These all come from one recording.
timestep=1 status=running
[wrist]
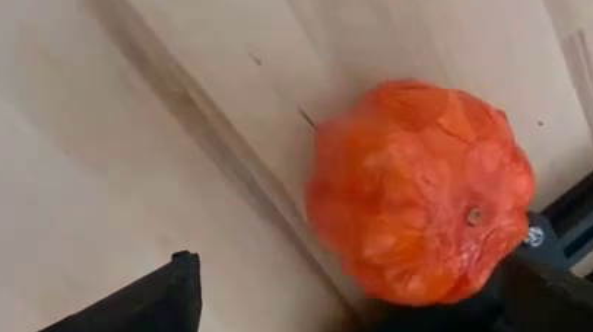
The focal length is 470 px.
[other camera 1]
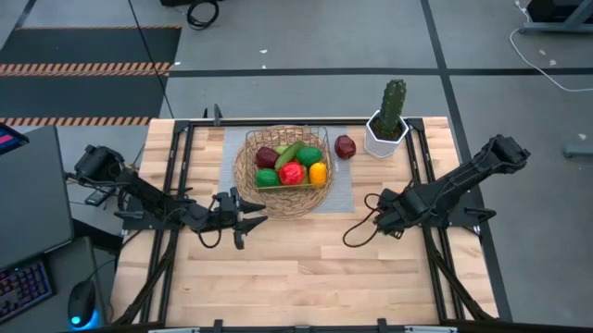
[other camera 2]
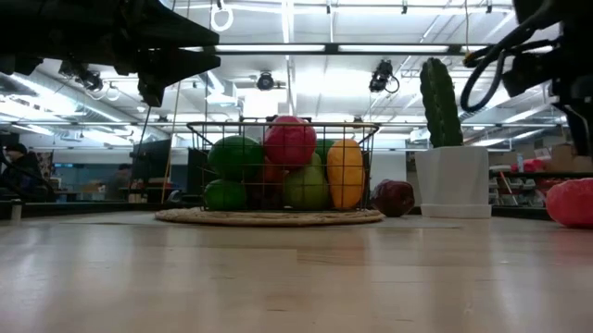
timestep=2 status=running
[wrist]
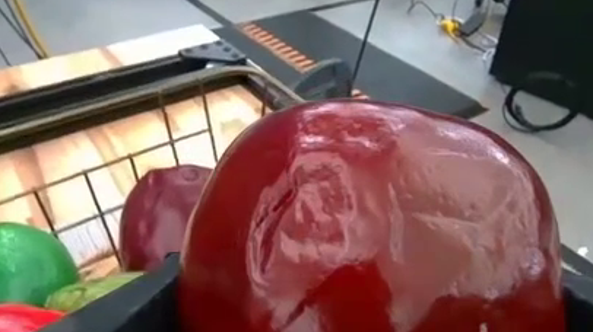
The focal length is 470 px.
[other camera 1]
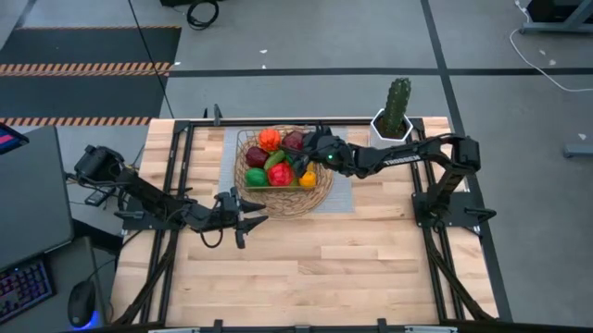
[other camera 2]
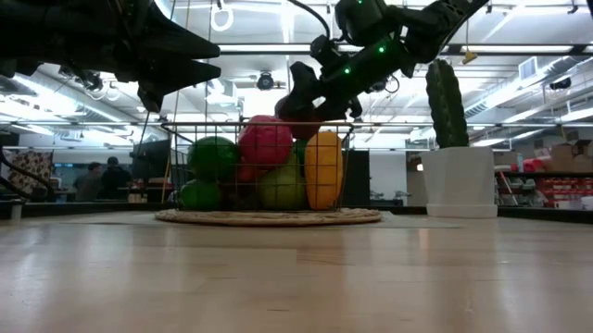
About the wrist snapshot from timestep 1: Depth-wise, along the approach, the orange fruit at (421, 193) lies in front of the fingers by 0.041 metres.
